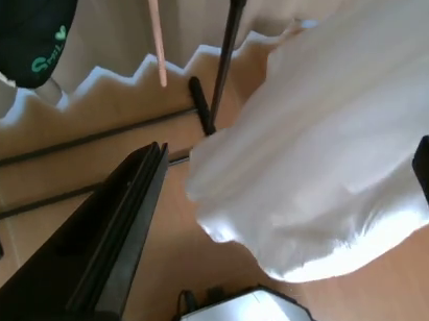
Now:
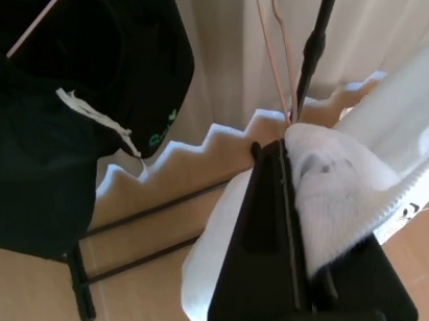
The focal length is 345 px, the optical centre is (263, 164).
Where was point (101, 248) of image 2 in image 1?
[10, 182]
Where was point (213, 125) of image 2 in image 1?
[148, 56]
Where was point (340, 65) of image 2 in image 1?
[294, 0]
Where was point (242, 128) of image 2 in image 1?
[181, 64]
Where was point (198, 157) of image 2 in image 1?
[129, 89]
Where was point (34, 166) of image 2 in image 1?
out of view
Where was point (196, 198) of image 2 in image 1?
[124, 134]
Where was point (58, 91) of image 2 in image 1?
out of view
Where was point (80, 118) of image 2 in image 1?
out of view
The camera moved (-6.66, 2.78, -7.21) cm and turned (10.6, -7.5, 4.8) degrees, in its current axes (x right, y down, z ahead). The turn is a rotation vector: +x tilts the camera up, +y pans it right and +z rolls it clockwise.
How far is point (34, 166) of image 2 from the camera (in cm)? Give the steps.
Same point in image 1: out of view, so can't triangulate
Depth ≈ 36.7 cm
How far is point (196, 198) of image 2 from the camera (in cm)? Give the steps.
Same point in image 1: (124, 134)
Lens distortion: small
With the camera's turn undone = (124, 134) rotated by (-10.6, 7.5, -4.8) degrees = (174, 207)
Parallax in x = 174 − 196 = -22 px
Pixels from centre = 174 − 263 = -89 px
Depth = (focal length × move right − pixels from centre × move ahead) ÷ parallax = (345 × (-6.66) − (-89) × (-7.21)) ÷ (-22) = (-2297.7 − 641.69) ÷ (-22) = -2939.39 ÷ (-22) = 133.6 cm
